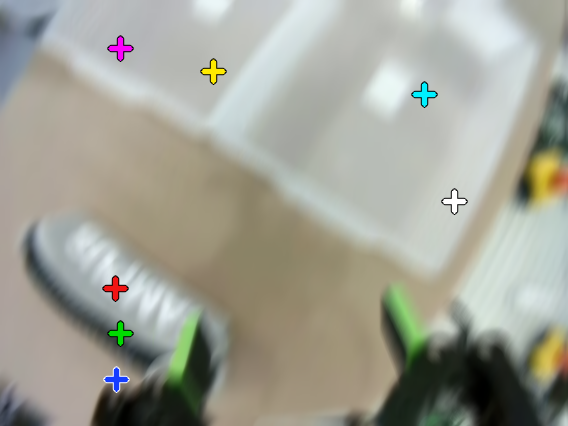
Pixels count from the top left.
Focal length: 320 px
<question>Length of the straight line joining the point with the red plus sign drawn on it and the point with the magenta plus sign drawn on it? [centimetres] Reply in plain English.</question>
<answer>The straight-line distance between the point with the red plus sign drawn on it and the point with the magenta plus sign drawn on it is 24.9 centimetres.</answer>
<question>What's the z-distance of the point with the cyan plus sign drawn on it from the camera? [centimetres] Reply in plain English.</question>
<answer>The estimated depth of the point with the cyan plus sign drawn on it from the camera is 33.1 centimetres.</answer>
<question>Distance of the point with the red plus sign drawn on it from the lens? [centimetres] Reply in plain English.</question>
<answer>The scene depth at the point with the red plus sign drawn on it is 23.8 centimetres.</answer>
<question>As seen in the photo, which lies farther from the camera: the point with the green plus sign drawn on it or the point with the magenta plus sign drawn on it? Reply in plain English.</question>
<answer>Of the point with the green plus sign drawn on it and the point with the magenta plus sign drawn on it, the one farther from the camera is the point with the magenta plus sign drawn on it.</answer>
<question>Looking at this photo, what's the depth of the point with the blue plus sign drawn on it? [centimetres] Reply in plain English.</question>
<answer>The camera's distance to the point with the blue plus sign drawn on it comes out to 28.2 centimetres.</answer>
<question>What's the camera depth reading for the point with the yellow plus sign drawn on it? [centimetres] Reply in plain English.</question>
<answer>The point with the yellow plus sign drawn on it is at a depth of 30.0 centimetres.</answer>
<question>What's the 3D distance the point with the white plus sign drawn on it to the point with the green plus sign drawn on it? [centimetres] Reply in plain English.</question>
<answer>Between the point with the white plus sign drawn on it and the point with the green plus sign drawn on it, the distance is 30.8 centimetres.</answer>
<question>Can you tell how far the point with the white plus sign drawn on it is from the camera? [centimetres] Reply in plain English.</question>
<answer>The camera sees the point with the white plus sign drawn on it at a depth of 27.4 centimetres.</answer>
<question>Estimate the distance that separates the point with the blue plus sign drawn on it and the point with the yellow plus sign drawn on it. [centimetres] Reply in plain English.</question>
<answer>Straight-line distance, the point with the blue plus sign drawn on it to the point with the yellow plus sign drawn on it: 33.8 centimetres.</answer>
